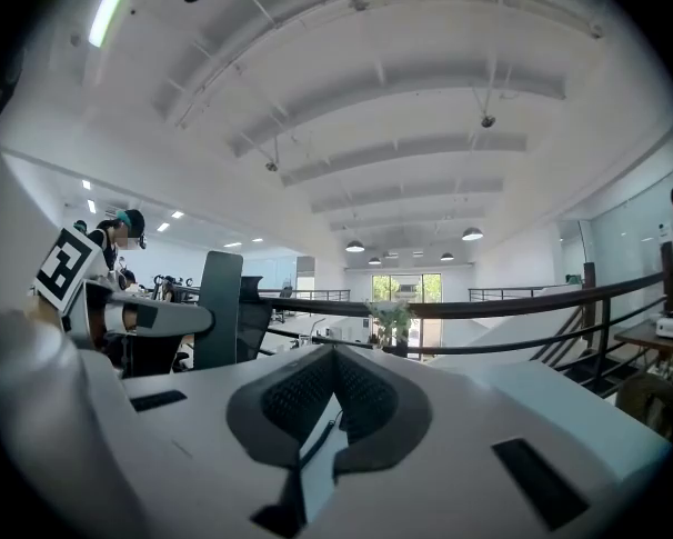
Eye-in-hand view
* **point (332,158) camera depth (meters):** 3.30
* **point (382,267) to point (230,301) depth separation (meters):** 6.99
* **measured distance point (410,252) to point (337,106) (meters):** 5.98
